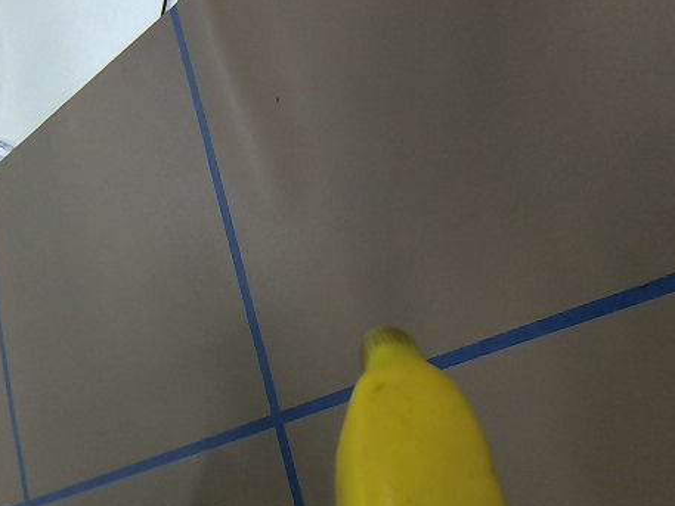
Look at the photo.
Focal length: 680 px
The camera sees point x=640, y=42 at a depth of 396 millimetres.
From where the picture was taken, point x=48, y=15 is about 1001 millimetres away.
Looking at point x=273, y=483 and point x=560, y=174, the one further back is point x=273, y=483.
Point x=237, y=425 lies at roughly 589 millimetres from the camera.
Straight-line distance, point x=640, y=42 to point x=22, y=354: 722 millimetres.
The camera sees point x=240, y=344 at a depth of 589 millimetres.
In this image, the depth of point x=22, y=354 is roughly 805 millimetres.
The vector from point x=48, y=15 to point x=240, y=344 has a length of 678 millimetres.
